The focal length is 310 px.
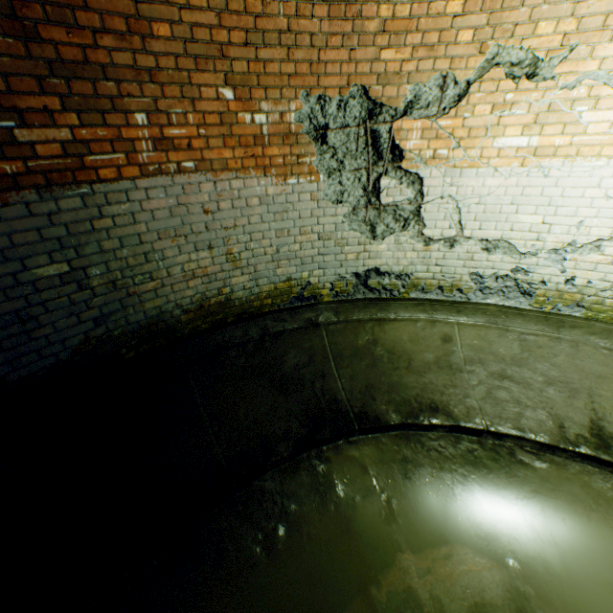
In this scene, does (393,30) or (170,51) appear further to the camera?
(393,30)

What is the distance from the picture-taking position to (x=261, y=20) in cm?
242

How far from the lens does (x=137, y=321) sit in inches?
119

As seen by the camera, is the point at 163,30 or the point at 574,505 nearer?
the point at 163,30

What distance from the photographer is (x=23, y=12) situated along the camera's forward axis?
1.82 metres

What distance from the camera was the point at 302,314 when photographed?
154 inches

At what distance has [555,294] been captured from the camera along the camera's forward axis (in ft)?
11.5

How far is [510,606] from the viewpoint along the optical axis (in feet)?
6.31

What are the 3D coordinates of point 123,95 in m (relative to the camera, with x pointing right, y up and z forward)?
(-1.37, 1.58, 2.29)

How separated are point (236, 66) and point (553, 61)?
270cm

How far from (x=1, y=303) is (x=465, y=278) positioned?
176 inches

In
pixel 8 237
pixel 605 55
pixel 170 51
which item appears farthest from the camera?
pixel 605 55

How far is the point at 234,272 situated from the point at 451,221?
2.54 meters

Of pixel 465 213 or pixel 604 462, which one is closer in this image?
pixel 604 462

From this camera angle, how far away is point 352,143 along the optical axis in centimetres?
315

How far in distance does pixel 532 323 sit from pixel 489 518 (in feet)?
7.60

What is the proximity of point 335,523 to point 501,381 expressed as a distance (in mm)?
2329

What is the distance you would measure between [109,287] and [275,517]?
7.92 ft

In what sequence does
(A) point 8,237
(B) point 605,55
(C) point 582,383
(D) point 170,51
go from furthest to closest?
(C) point 582,383
(B) point 605,55
(D) point 170,51
(A) point 8,237

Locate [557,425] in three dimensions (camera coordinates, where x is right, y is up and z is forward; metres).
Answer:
(2.39, -1.14, 2.92)

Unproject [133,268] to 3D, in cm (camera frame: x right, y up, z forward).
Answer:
(-160, 35, 283)

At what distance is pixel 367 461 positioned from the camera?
281cm

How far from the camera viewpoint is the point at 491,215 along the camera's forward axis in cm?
337
